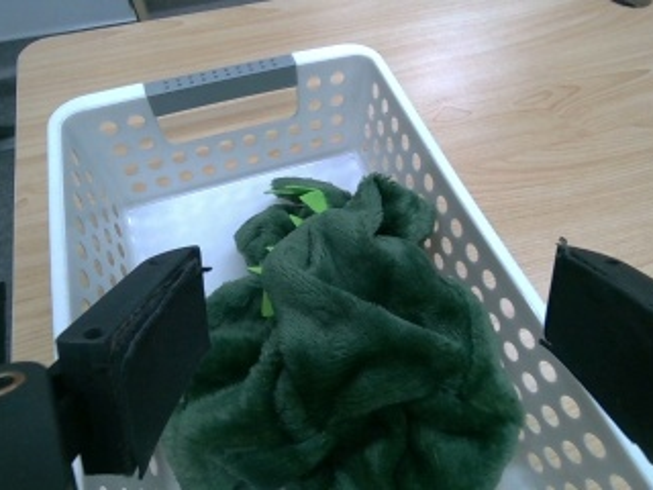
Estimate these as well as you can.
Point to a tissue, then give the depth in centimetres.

I don't see a tissue.

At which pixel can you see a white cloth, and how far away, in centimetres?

I can't tell, because I don't see any white cloth.

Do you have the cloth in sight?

yes

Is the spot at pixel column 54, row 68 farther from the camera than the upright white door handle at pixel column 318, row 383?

This photo doesn't show any upright white door handle.

